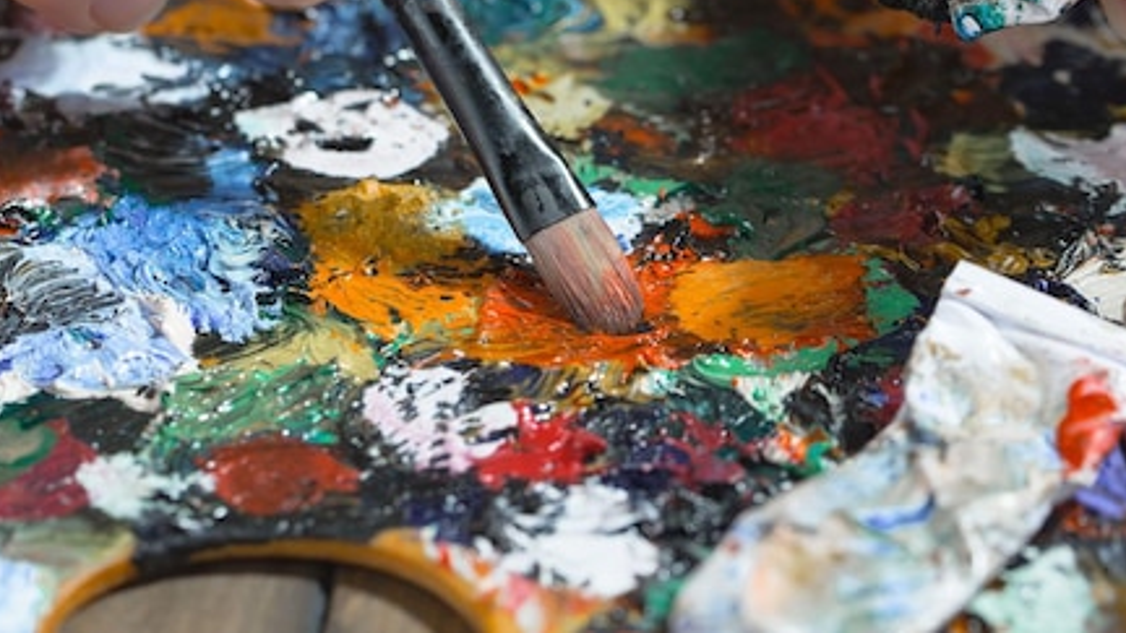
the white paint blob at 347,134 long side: 2.7 centimetres
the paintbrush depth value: 38.2 centimetres
